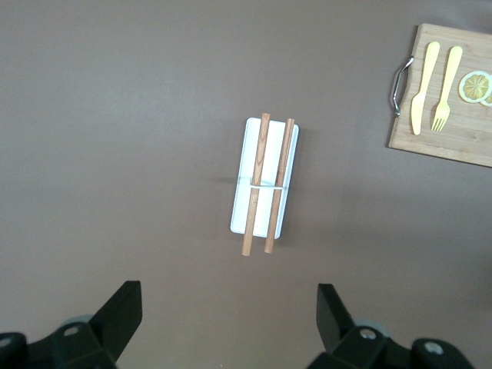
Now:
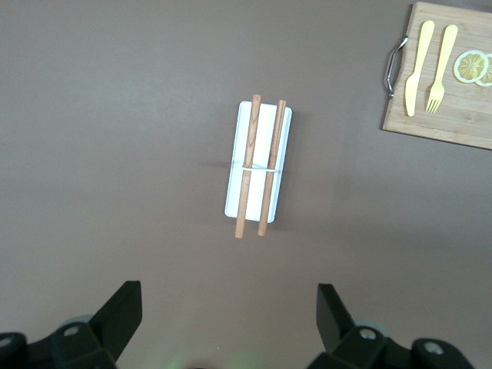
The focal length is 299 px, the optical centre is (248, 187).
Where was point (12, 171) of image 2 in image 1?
[17, 184]
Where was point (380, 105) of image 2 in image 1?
[386, 123]
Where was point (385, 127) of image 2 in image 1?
[391, 145]
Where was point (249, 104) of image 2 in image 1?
[257, 121]
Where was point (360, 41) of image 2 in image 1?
[367, 60]
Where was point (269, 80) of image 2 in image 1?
[276, 97]
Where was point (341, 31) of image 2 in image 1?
[348, 50]
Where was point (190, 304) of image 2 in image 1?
[193, 320]
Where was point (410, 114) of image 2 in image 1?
[416, 133]
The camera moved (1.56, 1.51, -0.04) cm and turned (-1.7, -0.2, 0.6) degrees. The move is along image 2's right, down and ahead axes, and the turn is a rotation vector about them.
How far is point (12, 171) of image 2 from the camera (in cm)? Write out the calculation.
Same point in image 1: (17, 184)
Lens distortion: small
Without the rotation = (17, 184) rotated by (1.7, 0.2, -0.6) degrees = (18, 178)
Shift in y = 178 - 171 = 7 px, too small to triangulate
Depth by eye: about 64.5 cm
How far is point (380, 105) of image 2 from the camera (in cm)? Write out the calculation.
Same point in image 1: (386, 123)
Lens distortion: small
Without the rotation = (386, 123) rotated by (1.7, 0.2, -0.6) degrees = (387, 112)
Shift in x = 387 - 380 = 7 px, too small to triangulate
Depth by eye: about 60.0 cm
